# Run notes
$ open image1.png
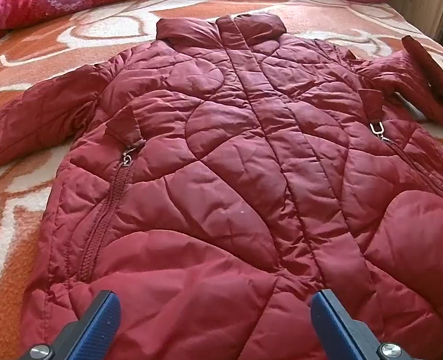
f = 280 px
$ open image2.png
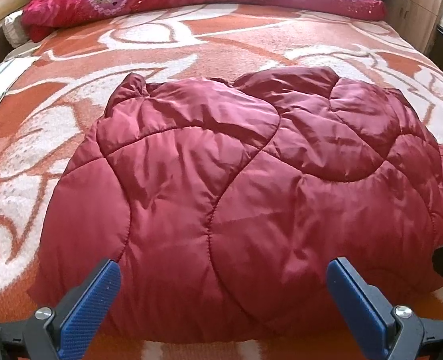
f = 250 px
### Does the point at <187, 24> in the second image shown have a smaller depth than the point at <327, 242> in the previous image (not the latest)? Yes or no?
No.

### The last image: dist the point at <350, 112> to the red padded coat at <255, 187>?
About 15.7 cm.

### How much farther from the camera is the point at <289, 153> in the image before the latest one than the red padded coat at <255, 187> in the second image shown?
8.5 cm.

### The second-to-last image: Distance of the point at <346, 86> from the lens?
About 36.7 cm.

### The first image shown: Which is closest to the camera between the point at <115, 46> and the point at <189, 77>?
The point at <189, 77>.

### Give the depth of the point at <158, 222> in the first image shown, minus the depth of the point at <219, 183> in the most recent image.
2.8 cm.

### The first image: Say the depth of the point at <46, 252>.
About 18.5 cm.

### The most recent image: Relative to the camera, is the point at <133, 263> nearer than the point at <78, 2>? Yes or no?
Yes.

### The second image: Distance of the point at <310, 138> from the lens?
About 20.9 cm.

